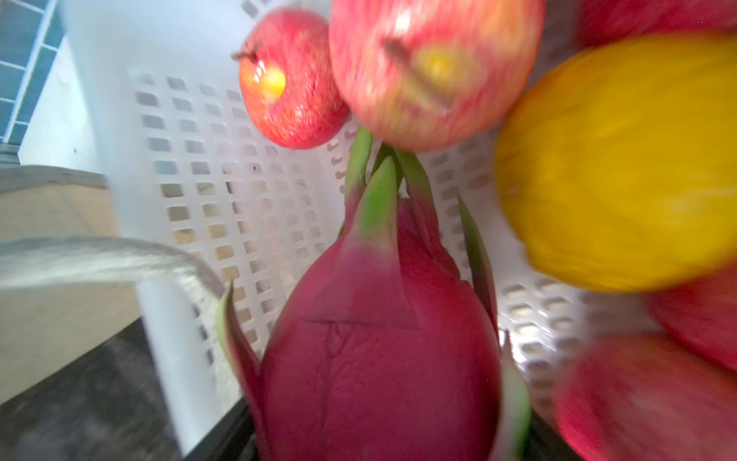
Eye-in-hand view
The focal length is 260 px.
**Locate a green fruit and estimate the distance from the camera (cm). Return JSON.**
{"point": null, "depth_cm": null}

